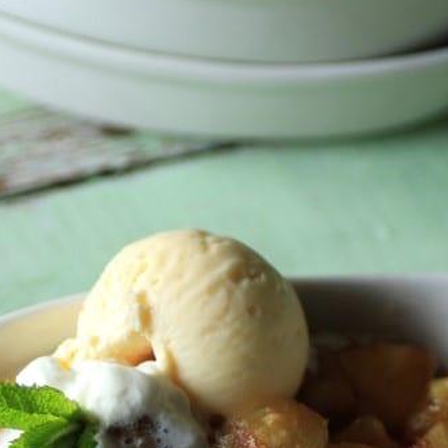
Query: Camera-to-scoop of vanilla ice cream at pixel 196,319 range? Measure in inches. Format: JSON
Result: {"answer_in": 17.1}
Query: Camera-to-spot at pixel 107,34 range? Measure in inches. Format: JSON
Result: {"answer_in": 22.0}
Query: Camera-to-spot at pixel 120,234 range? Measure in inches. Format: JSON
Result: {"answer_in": 22.4}
